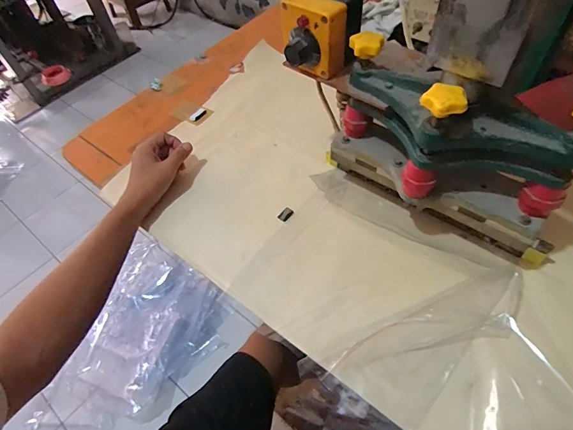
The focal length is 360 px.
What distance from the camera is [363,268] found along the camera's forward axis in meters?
0.447

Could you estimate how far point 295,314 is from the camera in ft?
1.391

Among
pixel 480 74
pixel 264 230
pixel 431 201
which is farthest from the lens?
pixel 264 230

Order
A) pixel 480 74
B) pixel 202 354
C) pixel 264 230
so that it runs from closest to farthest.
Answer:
1. pixel 480 74
2. pixel 264 230
3. pixel 202 354

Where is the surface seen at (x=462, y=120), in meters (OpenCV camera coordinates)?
(0.171, -0.092, 0.348)

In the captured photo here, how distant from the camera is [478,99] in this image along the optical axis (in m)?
0.342

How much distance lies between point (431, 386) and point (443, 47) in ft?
1.089

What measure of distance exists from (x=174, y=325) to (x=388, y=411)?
1.009 metres

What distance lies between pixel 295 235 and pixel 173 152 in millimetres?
232

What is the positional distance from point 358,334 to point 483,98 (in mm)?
275

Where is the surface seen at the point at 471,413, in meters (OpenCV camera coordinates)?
(0.185, 0.198, 0.358)

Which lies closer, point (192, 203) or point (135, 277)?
point (192, 203)

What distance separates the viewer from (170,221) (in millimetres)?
544

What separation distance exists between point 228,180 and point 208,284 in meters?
0.858

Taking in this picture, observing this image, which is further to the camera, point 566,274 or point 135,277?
point 135,277

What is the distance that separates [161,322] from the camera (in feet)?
4.069

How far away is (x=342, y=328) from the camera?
0.403m

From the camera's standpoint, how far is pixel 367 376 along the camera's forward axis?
381mm

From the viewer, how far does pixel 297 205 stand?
53.0 cm

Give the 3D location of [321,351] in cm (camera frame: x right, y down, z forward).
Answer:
(3.9, 15.3, 40.0)

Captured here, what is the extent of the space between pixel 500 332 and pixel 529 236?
0.108 m

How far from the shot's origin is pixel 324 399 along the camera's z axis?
37.7 centimetres
